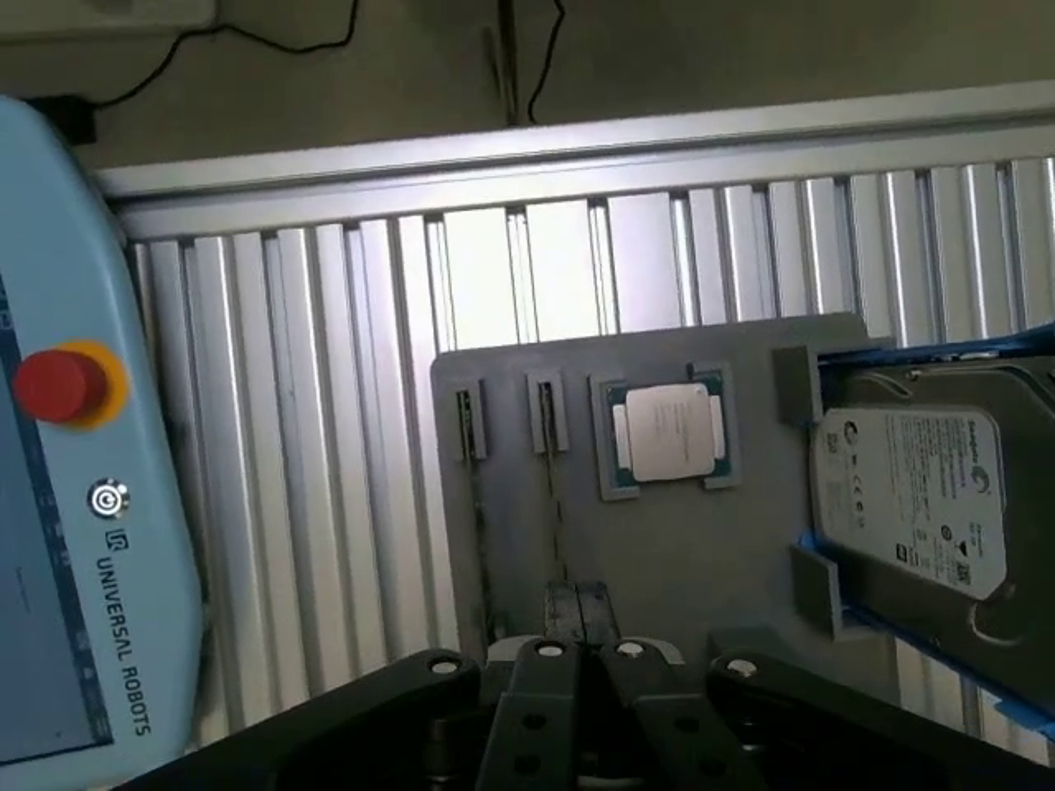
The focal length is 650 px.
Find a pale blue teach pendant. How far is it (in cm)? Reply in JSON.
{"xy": [84, 544], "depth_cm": 27.5}
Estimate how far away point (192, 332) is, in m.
0.317
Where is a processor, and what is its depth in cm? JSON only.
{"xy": [670, 432], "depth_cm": 29.3}
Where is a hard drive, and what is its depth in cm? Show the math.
Location: (923, 495)
Endpoints: (933, 360), (933, 651)
Apparent span = 651 - 360 = 291 px
Physical span ≈ 10.2 cm
Depth = focal length × physical span / apparent span = 650 × 10.2 / 291 = 22.8 cm
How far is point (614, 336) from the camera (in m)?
0.307
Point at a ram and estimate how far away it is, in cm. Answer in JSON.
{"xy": [554, 495], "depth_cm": 30.4}
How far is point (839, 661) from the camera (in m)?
0.308
